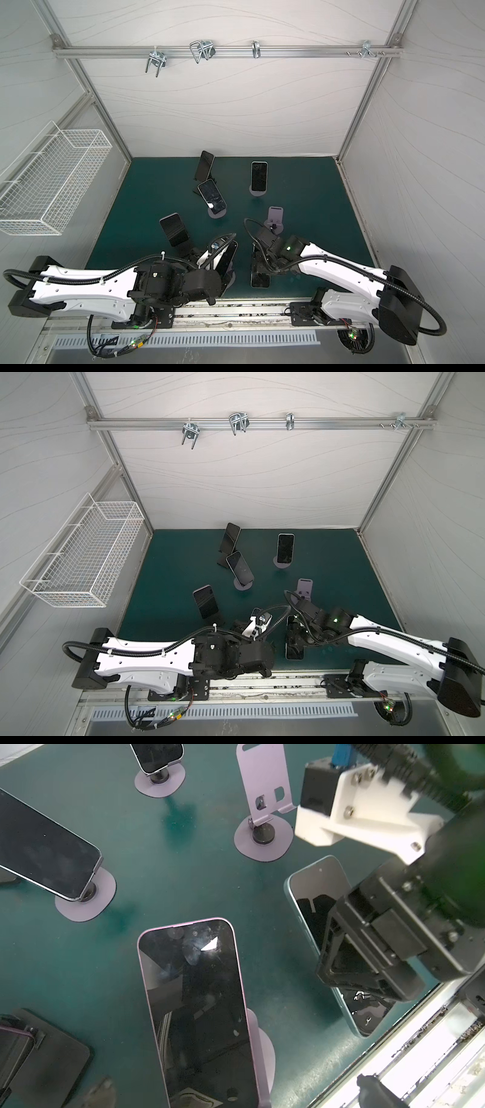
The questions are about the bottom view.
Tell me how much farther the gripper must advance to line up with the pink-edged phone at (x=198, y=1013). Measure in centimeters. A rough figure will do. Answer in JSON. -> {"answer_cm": 8}
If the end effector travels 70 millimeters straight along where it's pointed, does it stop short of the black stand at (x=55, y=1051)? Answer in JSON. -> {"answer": true}
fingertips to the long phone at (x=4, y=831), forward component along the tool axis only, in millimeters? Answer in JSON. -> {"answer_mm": 226}
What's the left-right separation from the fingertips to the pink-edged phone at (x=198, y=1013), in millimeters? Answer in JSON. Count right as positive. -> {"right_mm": -25}
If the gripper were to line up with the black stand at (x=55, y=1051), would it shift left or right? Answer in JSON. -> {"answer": "left"}
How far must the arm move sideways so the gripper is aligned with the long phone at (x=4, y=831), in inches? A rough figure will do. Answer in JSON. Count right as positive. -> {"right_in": -9}
